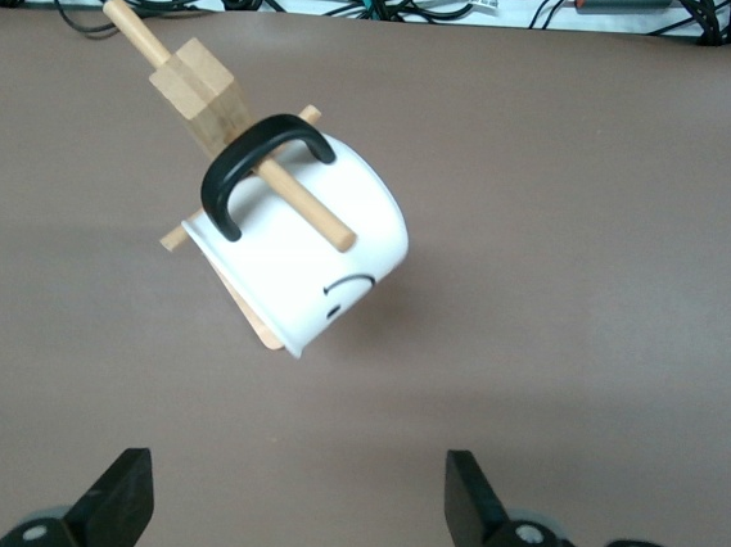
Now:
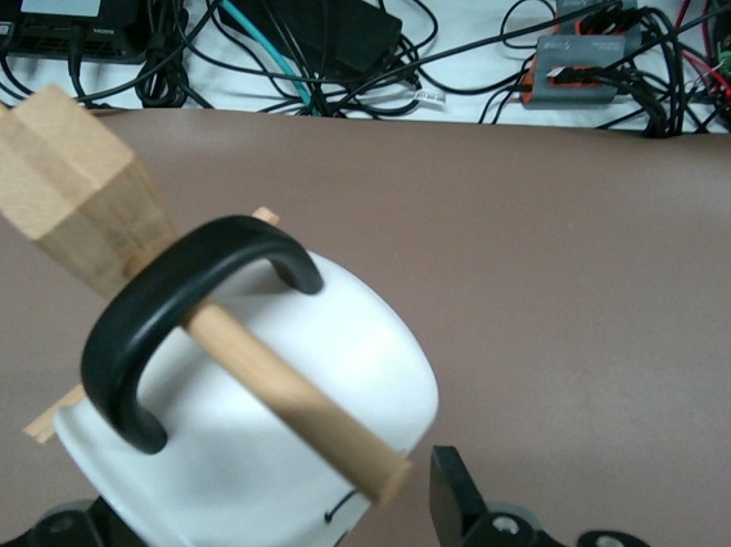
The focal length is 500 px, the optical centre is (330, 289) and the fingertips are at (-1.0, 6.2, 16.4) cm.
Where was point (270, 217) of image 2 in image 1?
[313, 114]
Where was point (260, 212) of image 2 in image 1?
[307, 110]
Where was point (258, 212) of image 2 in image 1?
[306, 110]
